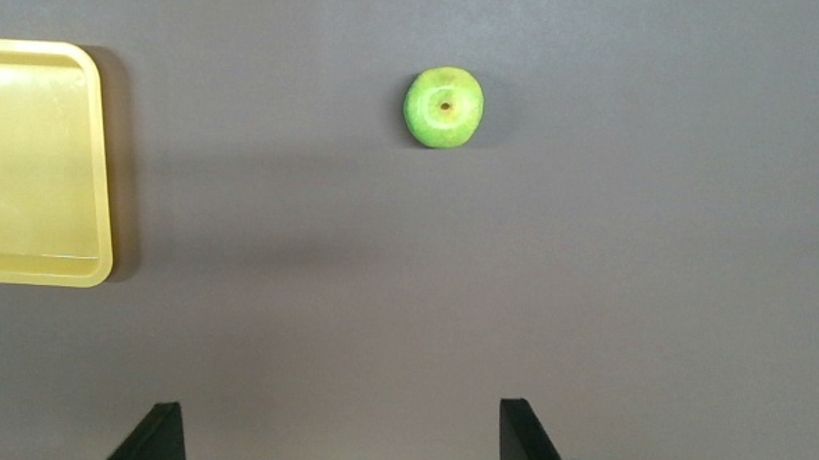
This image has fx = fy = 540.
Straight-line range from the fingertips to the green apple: 38.0 cm.
